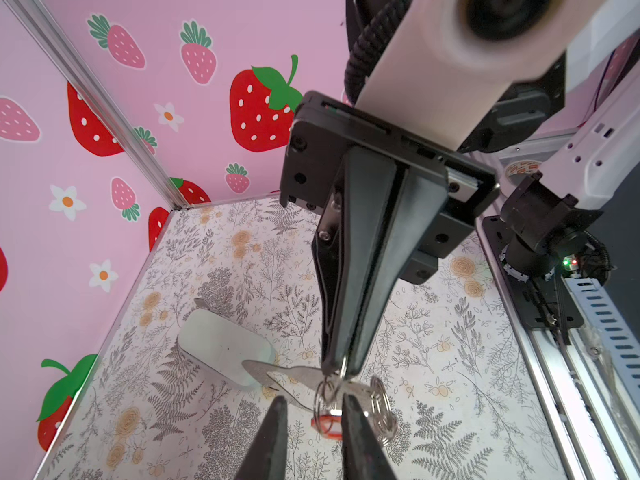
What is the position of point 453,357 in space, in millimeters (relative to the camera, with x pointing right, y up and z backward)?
(189, -156, -382)

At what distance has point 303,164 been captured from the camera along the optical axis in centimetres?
13.5

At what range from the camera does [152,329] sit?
1.706ft

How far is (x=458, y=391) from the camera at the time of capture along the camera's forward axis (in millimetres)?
356

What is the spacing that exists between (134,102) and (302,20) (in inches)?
15.53

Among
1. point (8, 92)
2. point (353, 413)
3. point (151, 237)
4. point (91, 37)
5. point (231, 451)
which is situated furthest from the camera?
point (151, 237)

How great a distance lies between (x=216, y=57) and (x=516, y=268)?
2.048ft

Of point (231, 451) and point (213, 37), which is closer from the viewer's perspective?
point (231, 451)

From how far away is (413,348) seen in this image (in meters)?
0.40

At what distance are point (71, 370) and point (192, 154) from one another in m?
0.49

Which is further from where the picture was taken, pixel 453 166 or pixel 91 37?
pixel 91 37

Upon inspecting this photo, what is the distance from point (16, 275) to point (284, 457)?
59.7 cm

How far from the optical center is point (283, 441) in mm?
77

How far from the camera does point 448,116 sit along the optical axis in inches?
4.73

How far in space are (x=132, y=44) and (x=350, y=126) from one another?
620 mm

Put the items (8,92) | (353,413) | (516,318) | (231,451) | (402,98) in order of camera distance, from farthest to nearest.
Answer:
(8,92)
(516,318)
(231,451)
(402,98)
(353,413)

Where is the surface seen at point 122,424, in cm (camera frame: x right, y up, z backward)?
(-31.5, -27.6, -41.7)

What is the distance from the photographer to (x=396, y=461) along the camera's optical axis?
1.061ft

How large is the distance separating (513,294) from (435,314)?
11.5 cm

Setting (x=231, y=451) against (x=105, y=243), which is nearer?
(x=231, y=451)

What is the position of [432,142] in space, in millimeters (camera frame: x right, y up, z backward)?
(53, 42, -132)

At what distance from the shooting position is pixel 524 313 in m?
0.39

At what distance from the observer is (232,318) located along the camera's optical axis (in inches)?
19.58
